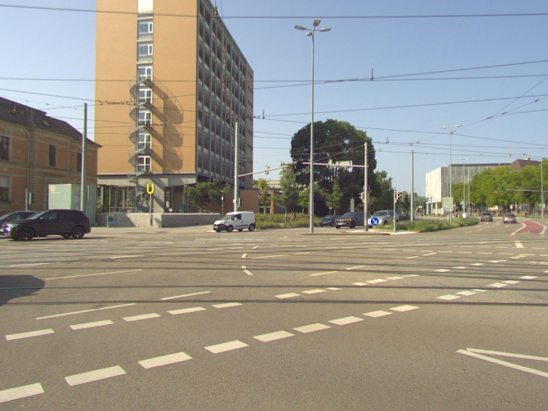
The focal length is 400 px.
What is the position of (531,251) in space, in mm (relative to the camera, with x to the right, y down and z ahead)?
(11057, 1905, 17572)

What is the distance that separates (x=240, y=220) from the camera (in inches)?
1458

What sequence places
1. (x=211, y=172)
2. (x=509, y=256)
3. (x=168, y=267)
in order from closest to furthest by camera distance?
1. (x=168, y=267)
2. (x=509, y=256)
3. (x=211, y=172)

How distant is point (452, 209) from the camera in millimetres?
48710

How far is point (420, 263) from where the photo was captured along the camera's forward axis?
13.4 meters

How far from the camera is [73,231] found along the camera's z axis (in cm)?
2283

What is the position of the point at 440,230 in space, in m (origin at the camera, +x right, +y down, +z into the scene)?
(15.65, 2.23, 38.32)

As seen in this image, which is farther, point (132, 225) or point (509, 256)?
point (132, 225)

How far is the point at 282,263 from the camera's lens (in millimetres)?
13015

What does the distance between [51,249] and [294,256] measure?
10987mm

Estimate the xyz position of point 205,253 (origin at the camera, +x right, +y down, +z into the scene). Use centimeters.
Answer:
(-276, 188, 1619)

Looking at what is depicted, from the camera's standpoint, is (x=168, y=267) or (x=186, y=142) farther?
(x=186, y=142)

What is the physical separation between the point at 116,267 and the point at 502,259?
13010 millimetres

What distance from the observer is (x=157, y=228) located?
134 feet

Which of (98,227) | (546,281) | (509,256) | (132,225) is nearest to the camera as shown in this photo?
(546,281)

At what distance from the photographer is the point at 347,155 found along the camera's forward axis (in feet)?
243

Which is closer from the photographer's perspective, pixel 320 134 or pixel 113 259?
pixel 113 259

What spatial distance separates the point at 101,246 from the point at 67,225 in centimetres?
495

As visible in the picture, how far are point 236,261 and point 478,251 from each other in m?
10.6

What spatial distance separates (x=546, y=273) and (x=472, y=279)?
9.40 feet

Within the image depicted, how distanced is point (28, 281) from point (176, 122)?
57.9m

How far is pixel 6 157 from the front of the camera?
4262 centimetres

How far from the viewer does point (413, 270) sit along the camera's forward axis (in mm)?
11404
